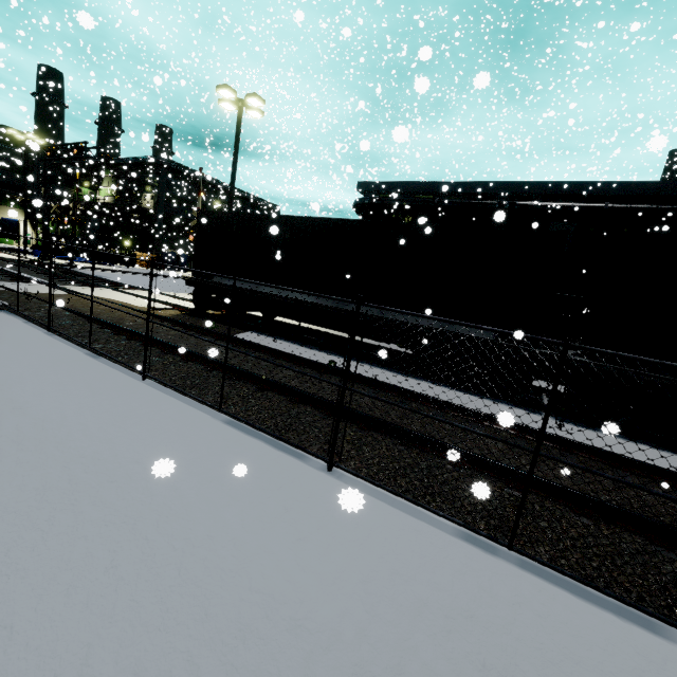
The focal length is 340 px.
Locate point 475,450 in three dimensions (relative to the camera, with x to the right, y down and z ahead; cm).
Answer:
(215, 176, 532)

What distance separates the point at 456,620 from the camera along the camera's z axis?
8.41ft

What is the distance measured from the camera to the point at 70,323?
8969 mm

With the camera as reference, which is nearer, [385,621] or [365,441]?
[385,621]

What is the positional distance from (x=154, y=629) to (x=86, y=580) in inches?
28.9

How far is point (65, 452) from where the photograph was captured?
149 inches

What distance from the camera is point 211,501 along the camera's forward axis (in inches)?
133

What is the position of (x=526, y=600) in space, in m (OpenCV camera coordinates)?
(1.57, 2.19, 2.83)

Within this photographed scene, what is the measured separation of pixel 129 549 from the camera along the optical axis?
274 centimetres

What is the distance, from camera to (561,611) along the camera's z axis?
110 inches

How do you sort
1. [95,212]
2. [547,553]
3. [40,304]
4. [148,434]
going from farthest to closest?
[95,212], [40,304], [148,434], [547,553]

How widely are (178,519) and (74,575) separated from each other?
762 mm

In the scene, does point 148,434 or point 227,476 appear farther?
point 148,434

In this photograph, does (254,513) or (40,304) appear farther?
(40,304)

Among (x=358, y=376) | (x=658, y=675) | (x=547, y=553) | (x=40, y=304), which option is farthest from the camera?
(x=40, y=304)

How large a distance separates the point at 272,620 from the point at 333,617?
433 mm

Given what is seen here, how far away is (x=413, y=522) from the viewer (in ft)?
11.8

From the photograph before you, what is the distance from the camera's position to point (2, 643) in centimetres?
220

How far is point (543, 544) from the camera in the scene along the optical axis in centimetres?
350

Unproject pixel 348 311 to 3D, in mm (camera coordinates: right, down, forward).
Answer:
(295, -792, 9938)

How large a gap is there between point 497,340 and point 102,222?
49.0 meters

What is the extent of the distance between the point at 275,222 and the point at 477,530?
10.5 meters

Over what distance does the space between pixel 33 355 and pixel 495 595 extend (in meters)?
8.38
